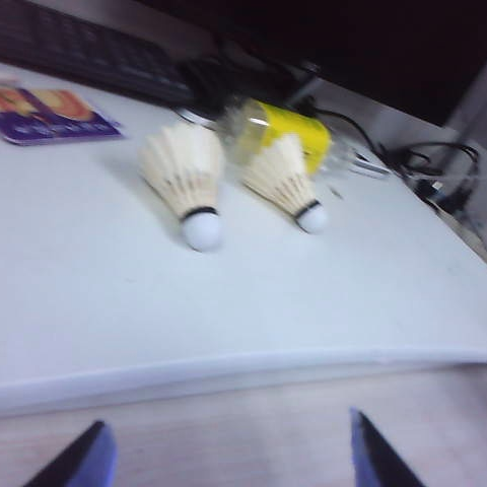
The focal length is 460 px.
Input: how much to nudge the hand left or right for the yellow label
In cm, please.
Output: 4.4cm to the right.
Input: Is the keyboard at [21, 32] at a distance of less than 20cm from the tips of the gripper fingers?
Output: no
Input: How far is the yellow label in front of your fingers, counting only the direction they point? In cm, please.
Output: About 41.2cm, forward only.
